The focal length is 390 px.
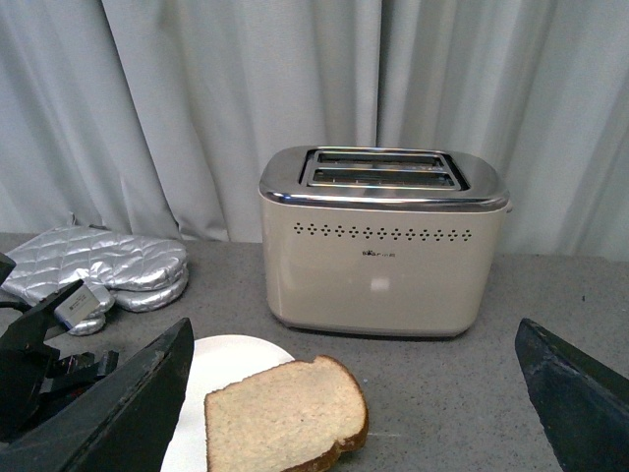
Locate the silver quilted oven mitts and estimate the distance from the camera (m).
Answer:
(103, 264), 0.519 m

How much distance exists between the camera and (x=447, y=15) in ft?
1.626

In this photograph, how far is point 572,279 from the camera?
0.561 m

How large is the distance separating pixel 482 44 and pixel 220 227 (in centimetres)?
46.3

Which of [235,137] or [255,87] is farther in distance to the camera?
[235,137]

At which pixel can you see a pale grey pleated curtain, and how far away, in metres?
(197, 89), 0.558 metres

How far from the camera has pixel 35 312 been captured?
1.042 feet

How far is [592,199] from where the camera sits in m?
0.582

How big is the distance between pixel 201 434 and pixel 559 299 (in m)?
0.473

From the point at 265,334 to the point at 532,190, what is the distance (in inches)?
17.94

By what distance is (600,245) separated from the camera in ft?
2.106

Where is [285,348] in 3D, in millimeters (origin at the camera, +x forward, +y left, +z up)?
(446, 34, -123)

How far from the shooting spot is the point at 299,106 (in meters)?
0.521

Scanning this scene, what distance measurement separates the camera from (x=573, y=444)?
3.18 inches

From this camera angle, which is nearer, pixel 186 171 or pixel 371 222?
pixel 371 222

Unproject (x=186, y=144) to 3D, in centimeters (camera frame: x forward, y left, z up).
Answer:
(56.1, 18.5, 13.9)

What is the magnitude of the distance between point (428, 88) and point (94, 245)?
0.529m

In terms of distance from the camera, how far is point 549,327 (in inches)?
18.66

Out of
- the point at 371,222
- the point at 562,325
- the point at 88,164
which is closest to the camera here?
the point at 371,222
